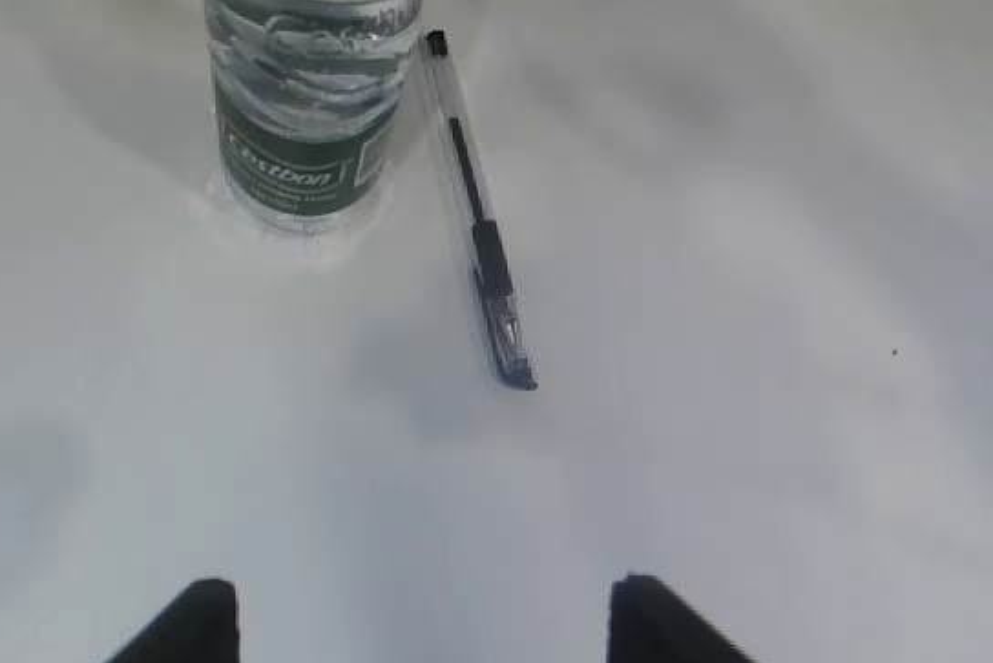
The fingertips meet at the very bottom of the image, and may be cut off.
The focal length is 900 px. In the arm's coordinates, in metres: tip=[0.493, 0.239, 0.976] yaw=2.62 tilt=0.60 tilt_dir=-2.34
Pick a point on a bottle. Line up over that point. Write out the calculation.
Bottle: pixel (309, 70)
Going straight down, the gripper lands at: (323, 613)
Error right in the picture ≈ -0.015 m
Error up in the picture ≈ 0.144 m
Picture right, in the arm's axes = (cos(yaw), sin(yaw)) = (cos(2.62), sin(2.62)) = (-0.867, 0.498)
Picture up, in the arm's axes = (-sin(yaw), cos(yaw)) = (-0.498, -0.867)
Move = error right × picture right + error up × picture up = -0.015 × (-0.867, 0.498) + 0.144 × (-0.498, -0.867) = (-0.059, -0.132) m
Goal = tip + move = (0.493, 0.239) + (-0.059, -0.132) = (0.434, 0.107) m
Distance to move = √((-0.059)² + (-0.132)²) = 0.145 m
Lined up already (within 0.02 m)? 0.145 ≥ 0.02, so no
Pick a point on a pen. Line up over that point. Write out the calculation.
Pen: pixel (491, 274)
Going straight down, the gripper lands at: (323, 613)
Error right in the picture ≈ 0.062 m
Error up in the picture ≈ 0.128 m
Picture right, in the arm's axes = (cos(yaw), sin(yaw)) = (cos(2.62), sin(2.62)) = (-0.867, 0.498)
Picture up, in the arm's axes = (-sin(yaw), cos(yaw)) = (-0.498, -0.867)
Move = error right × picture right + error up × picture up = 0.062 × (-0.867, 0.498) + 0.128 × (-0.498, -0.867) = (-0.117, -0.080) m
Goal = tip + move = (0.493, 0.239) + (-0.117, -0.080) = (0.376, 0.159) m
Distance to move = √((-0.117)² + (-0.080)²) = 0.142 m
Lined up already (within 0.02 m)? 0.142 ≥ 0.02, so no
